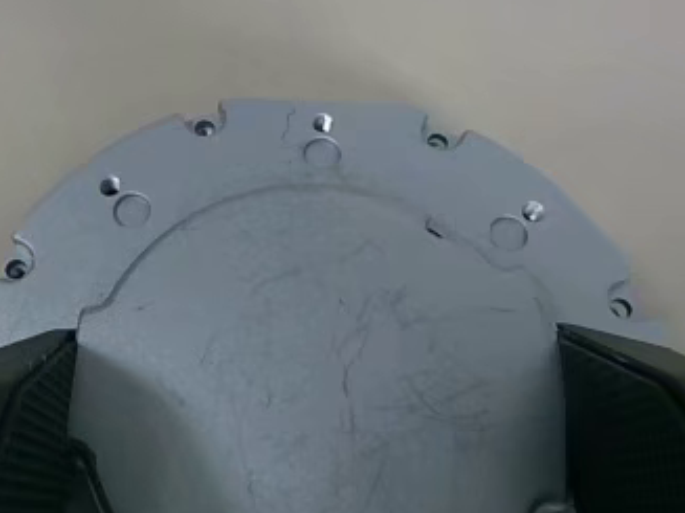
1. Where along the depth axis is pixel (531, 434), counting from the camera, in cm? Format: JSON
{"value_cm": 9.5}
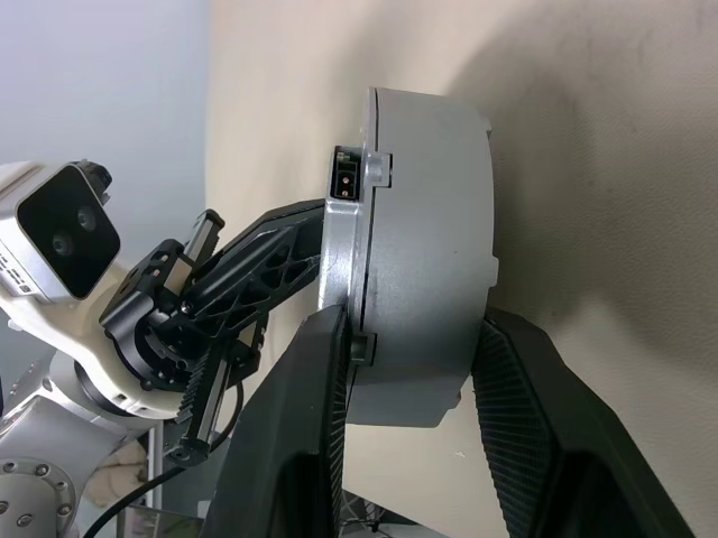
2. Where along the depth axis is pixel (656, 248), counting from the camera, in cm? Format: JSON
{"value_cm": 8.8}
